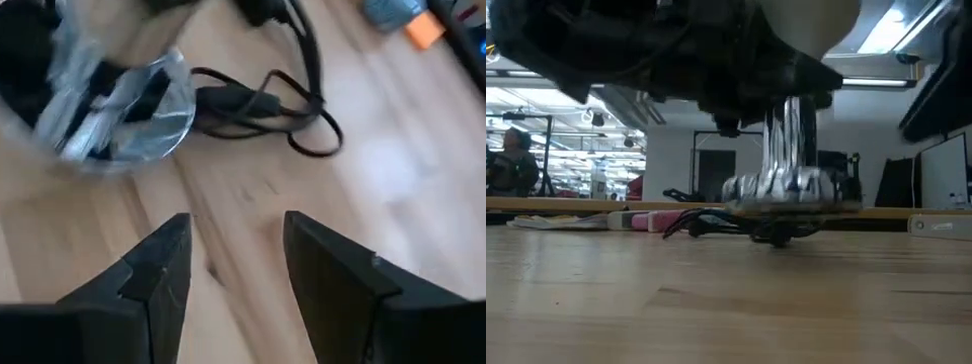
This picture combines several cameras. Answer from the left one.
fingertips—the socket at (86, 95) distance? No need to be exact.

97 mm

